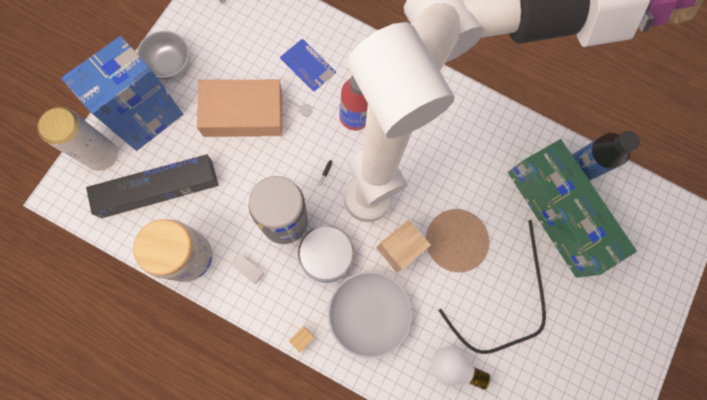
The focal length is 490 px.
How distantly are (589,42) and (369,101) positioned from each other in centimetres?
26.1

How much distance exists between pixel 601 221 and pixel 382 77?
0.53 meters

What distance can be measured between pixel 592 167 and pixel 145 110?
0.67 m

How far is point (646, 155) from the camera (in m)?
1.61

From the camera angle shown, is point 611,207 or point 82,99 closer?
point 82,99

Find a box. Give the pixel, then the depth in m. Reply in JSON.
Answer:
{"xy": [239, 107], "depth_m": 0.758}

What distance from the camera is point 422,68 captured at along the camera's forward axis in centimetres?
33.7

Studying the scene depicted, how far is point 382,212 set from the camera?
74.6cm

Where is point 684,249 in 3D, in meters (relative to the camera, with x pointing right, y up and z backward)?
(0.540, -0.081, -0.799)

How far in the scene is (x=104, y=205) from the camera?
722mm

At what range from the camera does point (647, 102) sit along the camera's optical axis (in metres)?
1.65

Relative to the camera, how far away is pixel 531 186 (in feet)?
2.49

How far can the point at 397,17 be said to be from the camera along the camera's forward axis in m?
1.66

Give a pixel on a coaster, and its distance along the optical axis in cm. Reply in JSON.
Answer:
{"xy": [458, 240], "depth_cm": 77.5}

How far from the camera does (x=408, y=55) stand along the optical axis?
33.7 centimetres

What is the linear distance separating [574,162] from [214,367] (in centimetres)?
110.9

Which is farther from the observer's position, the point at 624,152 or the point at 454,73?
the point at 454,73

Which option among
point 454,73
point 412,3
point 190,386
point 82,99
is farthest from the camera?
point 190,386

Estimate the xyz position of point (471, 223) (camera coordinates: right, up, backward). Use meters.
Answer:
(0.188, -0.038, -0.782)

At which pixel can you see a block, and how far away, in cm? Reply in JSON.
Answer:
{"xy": [403, 246], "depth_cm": 71.0}
